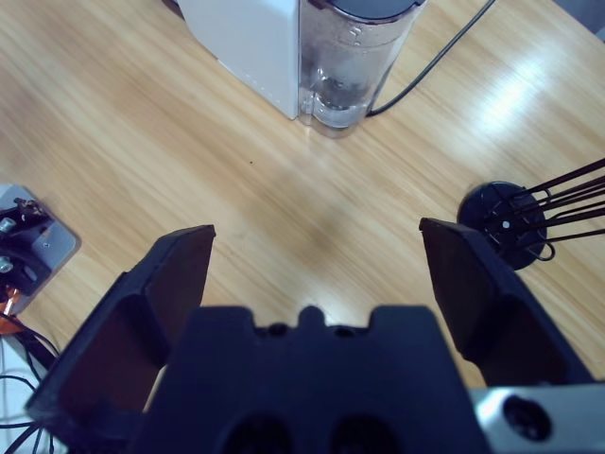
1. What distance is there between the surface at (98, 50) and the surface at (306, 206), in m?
Approximately 0.334 m.
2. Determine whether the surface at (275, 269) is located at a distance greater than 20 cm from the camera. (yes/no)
Yes.
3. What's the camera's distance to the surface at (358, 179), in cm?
Approximately 34.6 cm.
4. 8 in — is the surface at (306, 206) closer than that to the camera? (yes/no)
No.
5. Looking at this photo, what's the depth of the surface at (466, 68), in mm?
Approximately 375 mm.
